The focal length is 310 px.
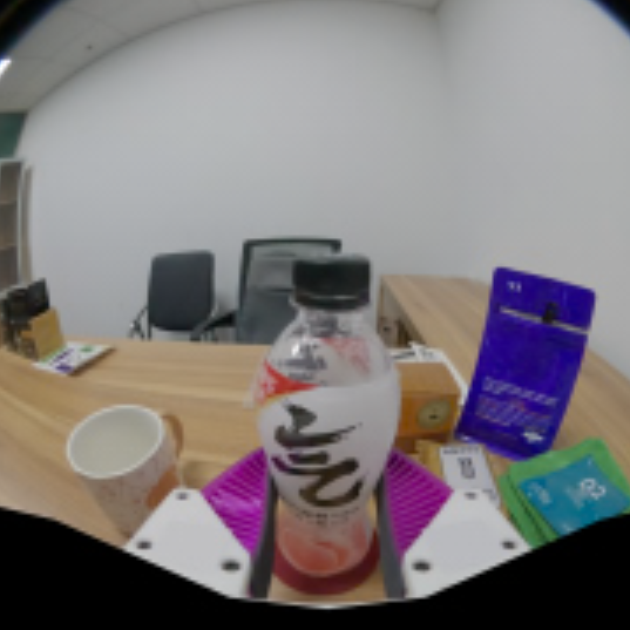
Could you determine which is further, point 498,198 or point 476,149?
point 476,149

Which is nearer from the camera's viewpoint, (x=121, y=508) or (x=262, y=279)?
(x=121, y=508)

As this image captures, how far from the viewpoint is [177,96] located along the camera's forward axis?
4.443 ft

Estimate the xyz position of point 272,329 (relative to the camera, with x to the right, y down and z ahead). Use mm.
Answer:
(-155, 50, 1123)

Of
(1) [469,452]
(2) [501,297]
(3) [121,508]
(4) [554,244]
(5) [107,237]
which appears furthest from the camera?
(5) [107,237]

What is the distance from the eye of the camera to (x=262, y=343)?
3.685ft

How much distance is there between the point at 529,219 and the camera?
81.3 cm

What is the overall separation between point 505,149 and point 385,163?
679 millimetres

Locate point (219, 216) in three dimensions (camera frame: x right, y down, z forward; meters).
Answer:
(-0.519, -0.540, 1.566)

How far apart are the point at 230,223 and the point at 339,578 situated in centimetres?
164.7

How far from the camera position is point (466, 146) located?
1225 millimetres

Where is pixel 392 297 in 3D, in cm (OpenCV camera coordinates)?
(24.6, -5.8, 96.0)

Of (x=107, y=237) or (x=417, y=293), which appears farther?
(x=107, y=237)

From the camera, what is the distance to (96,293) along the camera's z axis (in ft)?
5.650

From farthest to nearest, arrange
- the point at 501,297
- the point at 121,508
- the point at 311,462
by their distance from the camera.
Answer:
1. the point at 501,297
2. the point at 121,508
3. the point at 311,462

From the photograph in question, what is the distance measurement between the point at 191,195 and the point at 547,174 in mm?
1667

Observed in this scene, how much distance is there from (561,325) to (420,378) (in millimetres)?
160

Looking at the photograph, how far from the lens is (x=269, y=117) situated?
140.3cm

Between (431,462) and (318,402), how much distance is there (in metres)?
0.213

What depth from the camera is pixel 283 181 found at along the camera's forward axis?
1503 millimetres

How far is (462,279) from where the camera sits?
4.055 ft

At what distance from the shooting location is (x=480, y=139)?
107.4 centimetres

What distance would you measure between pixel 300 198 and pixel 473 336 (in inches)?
47.49
